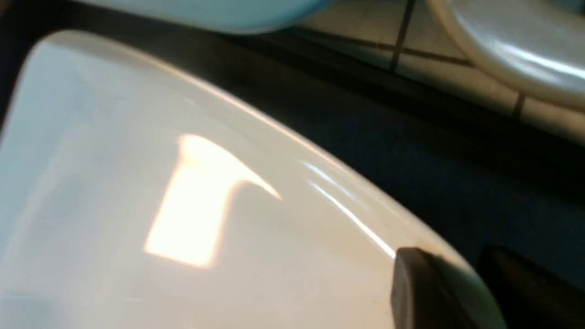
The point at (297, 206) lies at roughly sixteen centimetres from the camera.
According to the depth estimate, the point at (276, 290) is seventeen centimetres from the camera.
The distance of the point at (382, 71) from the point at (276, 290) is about ten centimetres.
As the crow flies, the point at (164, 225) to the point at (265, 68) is eight centimetres.
